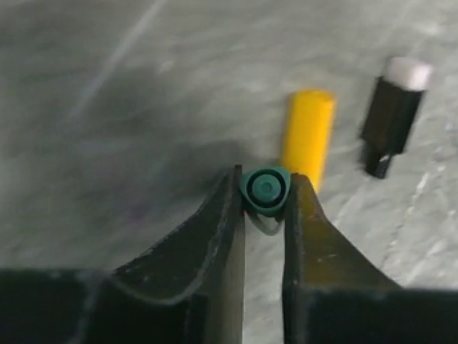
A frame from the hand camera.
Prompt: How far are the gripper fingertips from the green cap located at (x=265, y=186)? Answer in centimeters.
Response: 1.7 centimeters.

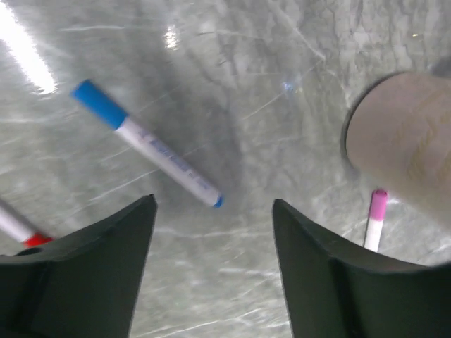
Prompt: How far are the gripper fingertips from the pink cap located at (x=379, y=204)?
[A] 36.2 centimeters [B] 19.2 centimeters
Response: [B]

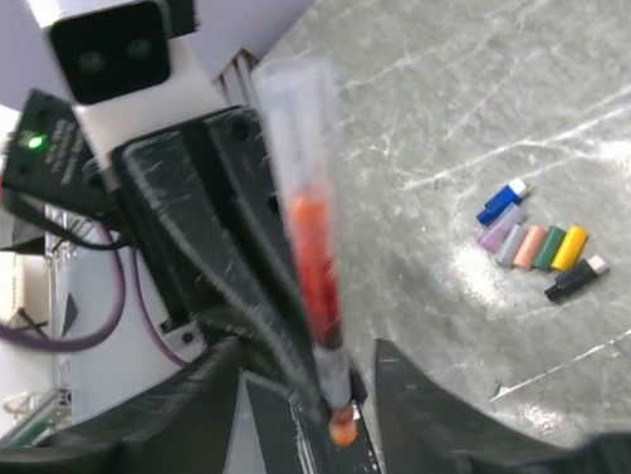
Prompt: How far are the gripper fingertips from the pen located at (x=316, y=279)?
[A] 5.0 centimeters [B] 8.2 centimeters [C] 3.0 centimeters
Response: [C]

